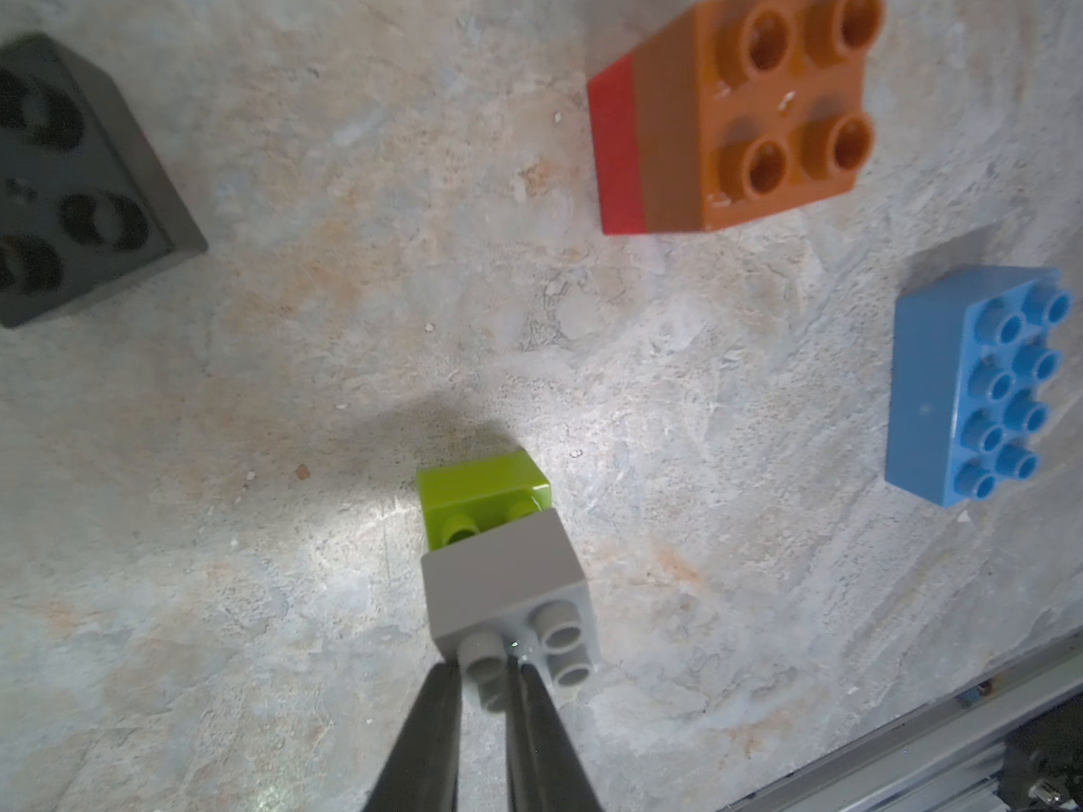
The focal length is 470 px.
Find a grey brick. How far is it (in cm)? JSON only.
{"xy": [506, 591], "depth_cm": 9.0}
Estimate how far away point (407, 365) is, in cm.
11.0
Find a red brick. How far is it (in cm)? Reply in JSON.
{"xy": [614, 143], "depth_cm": 9.7}
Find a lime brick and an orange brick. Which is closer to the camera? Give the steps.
Lime brick: at (478, 487), depth: about 11.1 cm
Orange brick: at (777, 101), depth: about 7.4 cm
Comparison: 7.4 < 11.1
Answer: orange brick
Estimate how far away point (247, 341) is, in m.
0.100
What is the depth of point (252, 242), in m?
0.095
